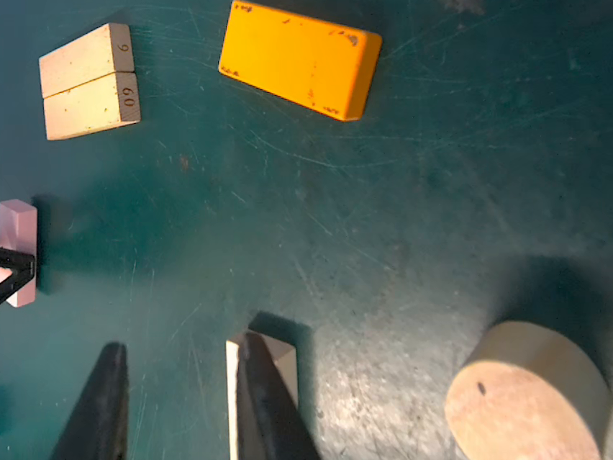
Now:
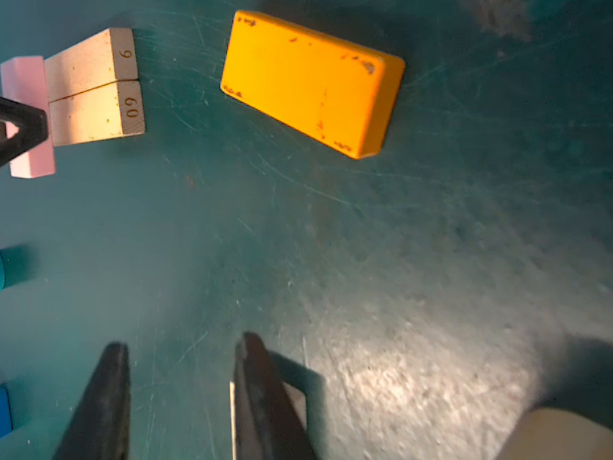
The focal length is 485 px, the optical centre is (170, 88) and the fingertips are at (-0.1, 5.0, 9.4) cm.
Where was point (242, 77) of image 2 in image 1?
[239, 57]
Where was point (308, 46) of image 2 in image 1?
[299, 26]
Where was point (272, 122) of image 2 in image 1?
[267, 97]
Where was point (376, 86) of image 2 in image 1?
[359, 56]
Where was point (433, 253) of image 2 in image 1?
[408, 201]
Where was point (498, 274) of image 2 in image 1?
[463, 213]
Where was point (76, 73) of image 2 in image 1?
[73, 68]
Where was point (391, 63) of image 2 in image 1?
[371, 37]
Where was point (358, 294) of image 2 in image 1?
[343, 247]
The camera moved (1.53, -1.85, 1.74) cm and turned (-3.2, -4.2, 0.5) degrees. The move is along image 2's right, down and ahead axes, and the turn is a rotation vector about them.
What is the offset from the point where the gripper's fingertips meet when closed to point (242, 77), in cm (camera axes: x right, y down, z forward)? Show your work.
In image 1: (239, 57)
Lens distortion: small
With the camera's turn undone = (239, 57) rotated by (3.2, 4.2, -0.5) degrees = (276, 28)
Parallax in y = 28 - 77 = -49 px
Pixels from centre = 28 - 88 = -60 px
Depth = (focal length * move down - pixels from centre * move ahead) / parallax = (485 * (-1.85) - (-60) * 1.74) / (-49) = (-897.25 - (-104.4)) / (-49) = -792.85 / (-49) = 16.2 cm
Right of the camera = (x - centre x) * depth / focal length = (242 - 170) * 16.2 / 485 = 2.4 cm
Down from the camera = (y - centre y) * depth / focal length = (77 - 88) * 16.2 / 485 = -0.4 cm
From the fingertips = (right, down, depth) - fingertips = (2.4, -0.4, 16.2) - (-0.1, 5.0, 9.4) = (2.5, -5.4, 6.8) cm
Would closing now pinch that exact spot? no
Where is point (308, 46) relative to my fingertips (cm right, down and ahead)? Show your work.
In image 1: (299, 26)
Lens distortion: small
With the camera's turn undone = (299, 26) rotated by (3.2, 4.2, -0.5) degrees = (339, -5)
Parallax in y = -5 - 46 = -51 px
Pixels from centre = -5 - 88 = -93 px
Depth = (focal length * move down - pixels from centre * move ahead) / parallax = (485 * (-1.85) - (-93) * 1.74) / (-51) = (-897.25 - (-161.82)) / (-51) = -735.43 / (-51) = 14.4 cm
Right of the camera = (x - centre x) * depth / focal length = (308 - 170) * 14.4 / 485 = 4.1 cm
Down from the camera = (y - centre y) * depth / focal length = (46 - 88) * 14.4 / 485 = -1.2 cm
From the fingertips = (right, down, depth) - fingertips = (4.1, -1.2, 14.4) - (-0.1, 5.0, 9.4) = (4.2, -6.2, 5.0) cm
Would closing now pinch that exact spot? no
